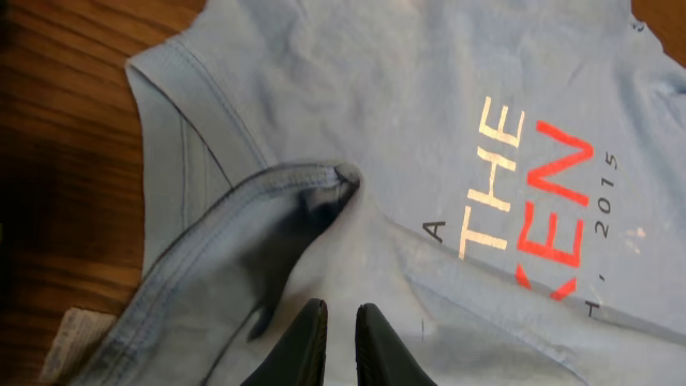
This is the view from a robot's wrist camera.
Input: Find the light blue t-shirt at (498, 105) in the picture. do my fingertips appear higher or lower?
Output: lower
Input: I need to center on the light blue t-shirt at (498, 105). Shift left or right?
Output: right
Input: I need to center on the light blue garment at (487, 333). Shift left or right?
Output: right
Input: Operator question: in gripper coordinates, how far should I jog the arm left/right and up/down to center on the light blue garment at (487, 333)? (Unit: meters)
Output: right 0.08 m, then down 0.09 m
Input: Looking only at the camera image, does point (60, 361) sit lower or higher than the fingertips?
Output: lower
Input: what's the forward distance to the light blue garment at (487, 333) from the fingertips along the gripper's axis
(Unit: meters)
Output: 0.07 m
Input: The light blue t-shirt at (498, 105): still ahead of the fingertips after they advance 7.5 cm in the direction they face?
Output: yes
